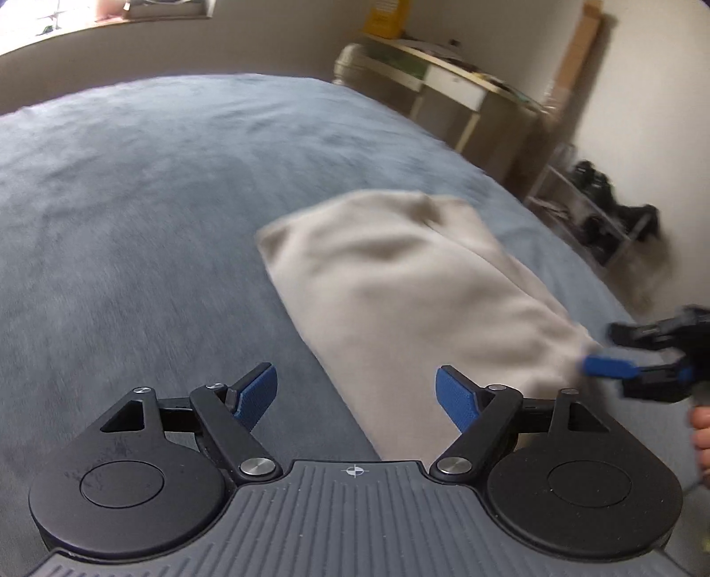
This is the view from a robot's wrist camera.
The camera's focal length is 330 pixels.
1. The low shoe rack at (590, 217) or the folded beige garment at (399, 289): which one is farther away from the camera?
the low shoe rack
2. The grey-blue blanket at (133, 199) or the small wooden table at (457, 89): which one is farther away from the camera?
the small wooden table
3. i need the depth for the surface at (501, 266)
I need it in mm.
roughly 281 mm
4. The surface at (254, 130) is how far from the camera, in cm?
roughly 42.5 cm
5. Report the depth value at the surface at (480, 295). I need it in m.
roughly 0.237 m
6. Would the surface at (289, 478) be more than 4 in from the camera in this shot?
nope
